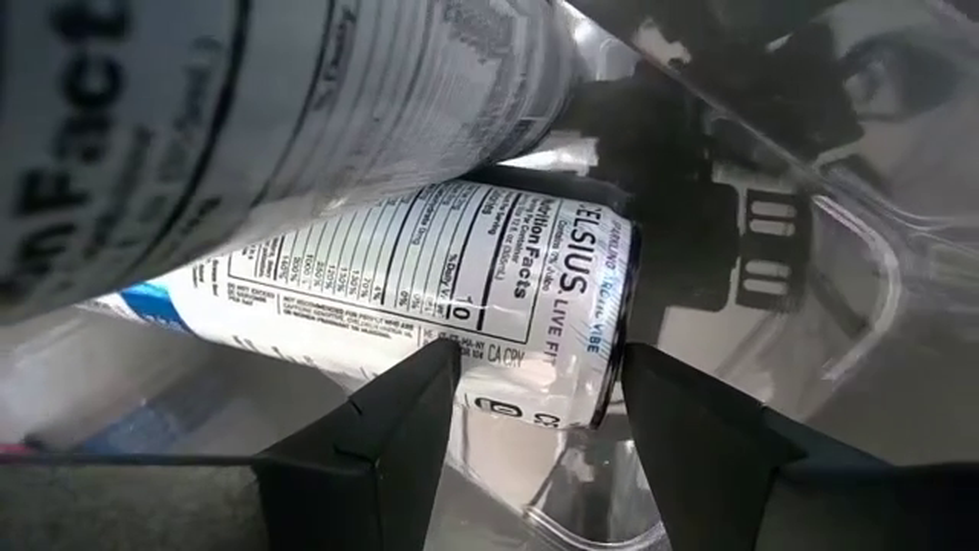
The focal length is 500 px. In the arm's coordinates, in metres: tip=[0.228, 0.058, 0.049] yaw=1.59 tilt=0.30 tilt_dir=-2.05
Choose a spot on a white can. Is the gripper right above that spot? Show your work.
White can: at (461, 291)
Where the gripper would land: (539, 367)
Offset right in the image ≈ -0.016 m
Offset up in the image ≈ 0.017 m
Image right, in the arm's axes = (cos(yaw), sin(yaw)) = (cos(1.59), sin(1.59)) = (-0.019, 1.000)
Image up, in the arm's axes = (-sin(yaw), cos(yaw)) = (-1.000, -0.019)
Move = offset right × image right + offset up × image up = -0.016 × (-0.019, 1.000) + 0.017 × (-1.000, -0.019) = (-0.017, -0.016) m
Goal = tip + move = (0.228, 0.058) + (-0.017, -0.016) = (0.211, 0.042) m
Distance to move = √((-0.017)² + (-0.016)²) = 0.023 m
Lined up (within 0.02 m)? 0.023 ≥ 0.02, so no
